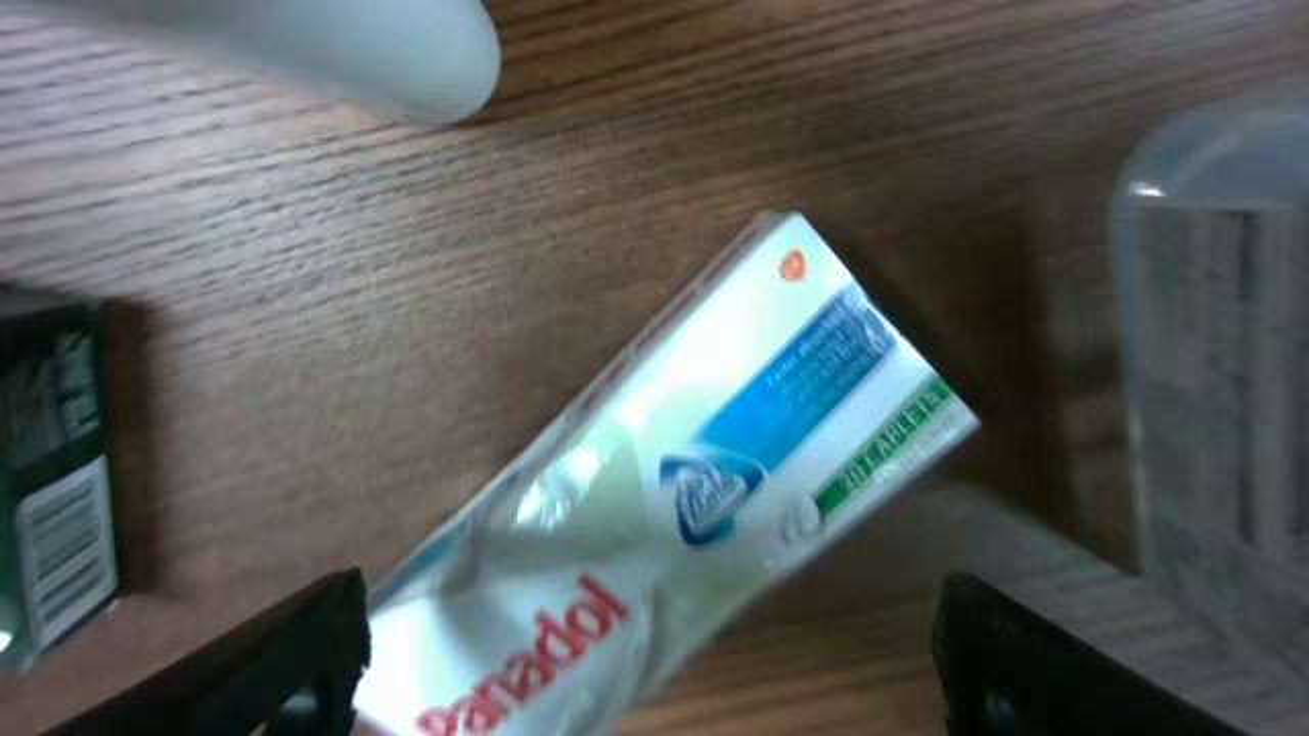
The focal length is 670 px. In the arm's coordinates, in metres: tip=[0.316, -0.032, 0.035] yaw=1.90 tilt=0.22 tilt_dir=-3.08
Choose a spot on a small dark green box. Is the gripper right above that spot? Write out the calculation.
Small dark green box: at (56, 518)
Going straight down, the gripper lands at: (648, 541)
Gap right in the image ≈ -0.106 m
Gap up in the image ≈ -0.001 m
Image right, in the arm's axes = (cos(yaw), sin(yaw)) = (cos(1.90), sin(1.90)) = (-0.323, 0.946)
Image up, in the arm's axes = (-sin(yaw), cos(yaw)) = (-0.946, -0.323)
Move = gap right × image right + gap up × image up = -0.106 × (-0.323, 0.946) + (-0.001) × (-0.946, -0.323) = (0.035, -0.100) m
New position = tip + move = (0.316, -0.032) + (0.035, -0.100) = (0.351, -0.132) m
Length of the move = √(0.035² + (-0.100)²) = 0.106 m
Lined up (within 0.02 m)? 0.106 ≥ 0.02, so no
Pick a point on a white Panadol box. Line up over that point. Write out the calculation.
White Panadol box: at (757, 422)
Going straight down, the gripper lands at: (648, 541)
Gap right in the image ≈ 0.019 m
Gap up in the image ≈ 0.021 m
Image right, in the arm's axes = (cos(yaw), sin(yaw)) = (cos(1.90), sin(1.90)) = (-0.323, 0.946)
Image up, in the arm's axes = (-sin(yaw), cos(yaw)) = (-0.946, -0.323)
Move = gap right × image right + gap up × image up = 0.019 × (-0.323, 0.946) + 0.021 × (-0.946, -0.323) = (-0.026, 0.011) m
New position = tip + move = (0.316, -0.032) + (-0.026, 0.011) = (0.290, -0.021) m
Length of the move = √((-0.026)² + 0.011²) = 0.028 m
Lined up to begin with (within 0.02 m)? 0.028 ≥ 0.02, so no
